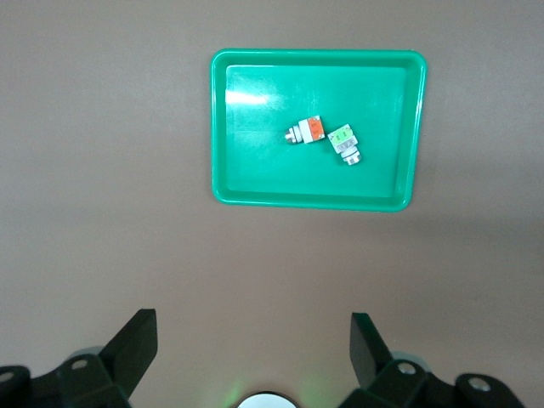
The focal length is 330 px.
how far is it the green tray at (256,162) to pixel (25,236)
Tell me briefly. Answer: The estimated distance from pixel (25,236) to the green tray at (256,162) is 49.1cm.
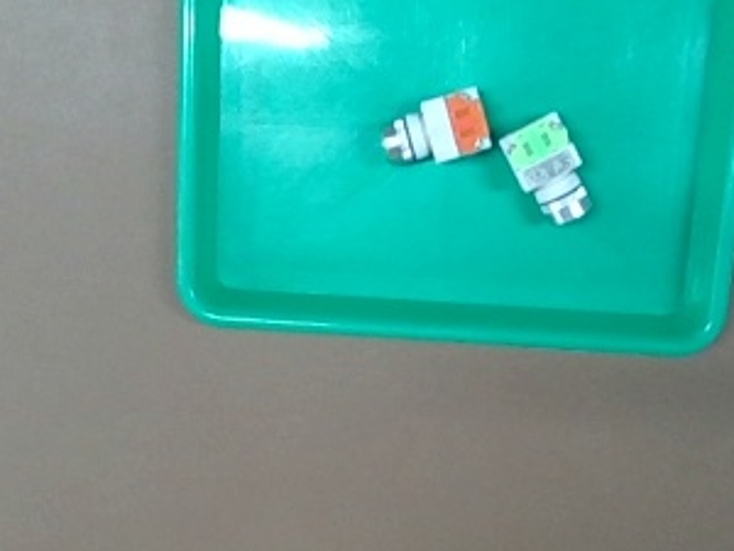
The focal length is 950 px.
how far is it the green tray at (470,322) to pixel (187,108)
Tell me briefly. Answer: The estimated distance from pixel (187,108) to the green tray at (470,322) is 21.9cm.
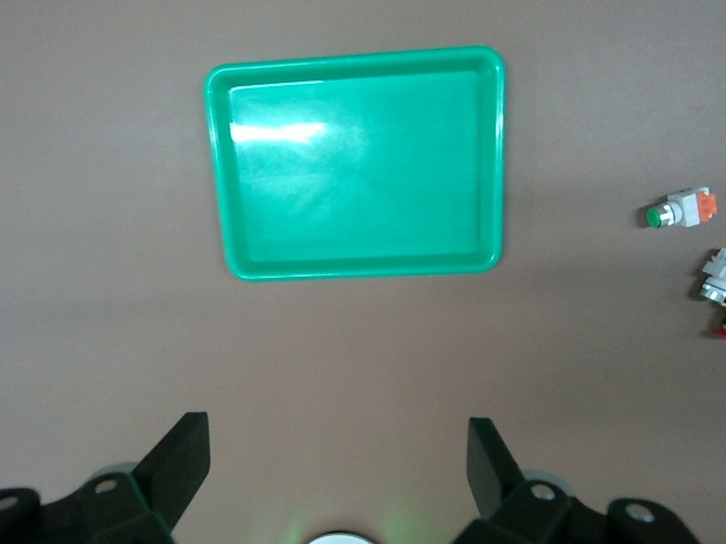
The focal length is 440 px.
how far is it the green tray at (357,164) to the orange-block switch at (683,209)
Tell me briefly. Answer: The estimated distance from the orange-block switch at (683,209) to the green tray at (357,164) is 38.0cm.
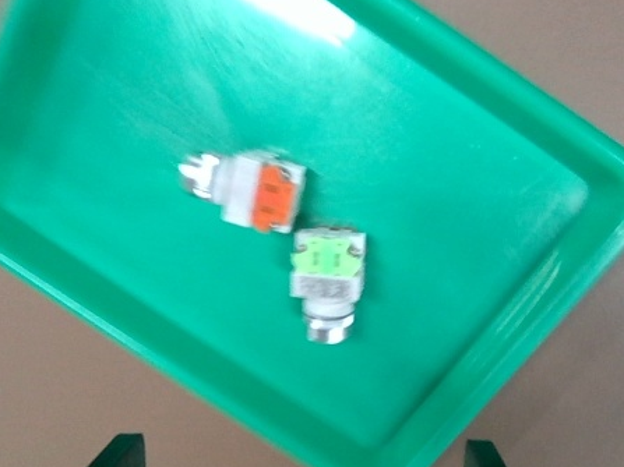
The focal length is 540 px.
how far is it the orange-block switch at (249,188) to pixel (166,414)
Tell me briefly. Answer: The estimated distance from pixel (166,414) to the orange-block switch at (249,188) is 18.2cm.
